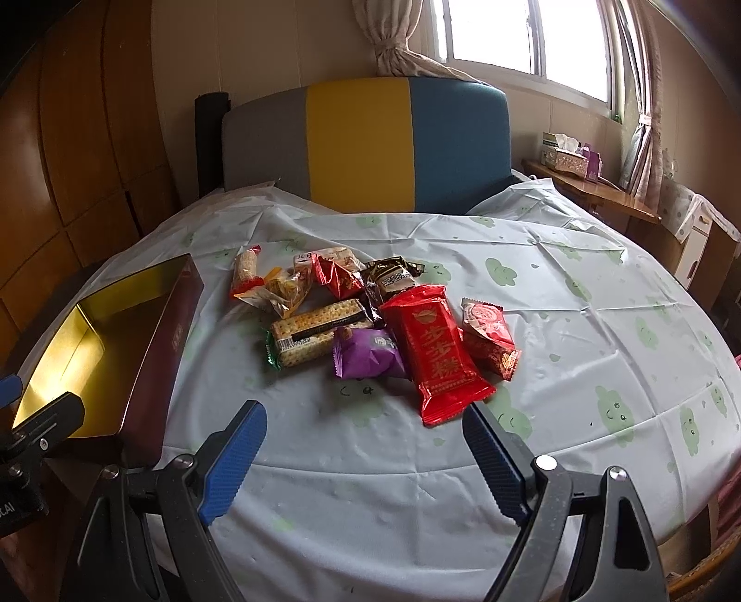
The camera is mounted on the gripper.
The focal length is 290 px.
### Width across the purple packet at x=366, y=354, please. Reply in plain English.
Edge to edge, the purple packet at x=366, y=354 spans 2.0 inches.

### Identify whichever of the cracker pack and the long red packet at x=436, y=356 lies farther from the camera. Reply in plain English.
Between the cracker pack and the long red packet at x=436, y=356, the one lying at greater depth is the cracker pack.

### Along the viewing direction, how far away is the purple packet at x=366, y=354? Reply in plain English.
The purple packet at x=366, y=354 has a depth from the camera of 8.4 inches.

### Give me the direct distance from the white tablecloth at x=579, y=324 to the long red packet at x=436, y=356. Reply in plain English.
The actual distance between the white tablecloth and the long red packet at x=436, y=356 is close to 7.9 inches.

